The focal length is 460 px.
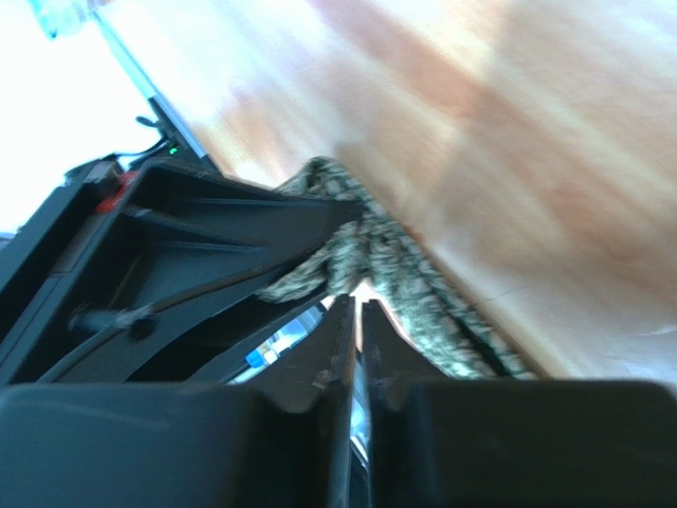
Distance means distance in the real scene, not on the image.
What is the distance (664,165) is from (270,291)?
0.398 ft

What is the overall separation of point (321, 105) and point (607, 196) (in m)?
0.106

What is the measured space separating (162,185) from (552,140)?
0.137 m

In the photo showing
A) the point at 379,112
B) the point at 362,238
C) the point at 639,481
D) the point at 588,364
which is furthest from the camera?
the point at 362,238

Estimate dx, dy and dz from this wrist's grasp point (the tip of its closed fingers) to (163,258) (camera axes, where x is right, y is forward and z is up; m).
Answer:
(-0.065, 0.007, 0.015)

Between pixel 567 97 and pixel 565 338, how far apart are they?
0.199ft

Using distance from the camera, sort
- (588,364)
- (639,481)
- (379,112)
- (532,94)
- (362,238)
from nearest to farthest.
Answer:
(639,481) < (532,94) < (588,364) < (379,112) < (362,238)

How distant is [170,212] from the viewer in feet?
0.551

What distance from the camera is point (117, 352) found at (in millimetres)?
132

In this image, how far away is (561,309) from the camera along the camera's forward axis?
0.103 m

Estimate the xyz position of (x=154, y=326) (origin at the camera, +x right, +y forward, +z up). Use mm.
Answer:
(-54, 137, -21)

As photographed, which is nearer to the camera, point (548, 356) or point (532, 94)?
point (532, 94)

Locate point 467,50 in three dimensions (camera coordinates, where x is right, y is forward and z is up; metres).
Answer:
(0.024, 0.084, 0.038)

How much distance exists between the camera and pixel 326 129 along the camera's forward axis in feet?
0.538

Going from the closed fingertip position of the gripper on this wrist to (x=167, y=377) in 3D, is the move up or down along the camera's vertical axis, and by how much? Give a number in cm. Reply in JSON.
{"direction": "down", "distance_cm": 2.5}

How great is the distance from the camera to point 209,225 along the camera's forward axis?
16.3 cm

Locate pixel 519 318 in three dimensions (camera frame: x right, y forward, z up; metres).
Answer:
(0.049, 0.120, -0.017)

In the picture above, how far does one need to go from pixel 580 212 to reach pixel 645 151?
0.019 meters

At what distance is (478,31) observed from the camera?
0.079 m

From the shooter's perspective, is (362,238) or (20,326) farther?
(362,238)

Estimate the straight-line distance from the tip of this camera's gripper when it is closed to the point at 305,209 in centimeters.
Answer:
3.9

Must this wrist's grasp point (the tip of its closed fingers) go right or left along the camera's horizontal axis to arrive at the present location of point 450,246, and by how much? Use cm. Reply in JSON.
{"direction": "right", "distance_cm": 2.7}

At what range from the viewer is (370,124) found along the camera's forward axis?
0.435 ft

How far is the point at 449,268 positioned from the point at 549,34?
0.083 meters

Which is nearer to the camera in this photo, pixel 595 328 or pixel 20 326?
pixel 595 328

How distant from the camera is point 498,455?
31mm

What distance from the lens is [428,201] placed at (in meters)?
0.129
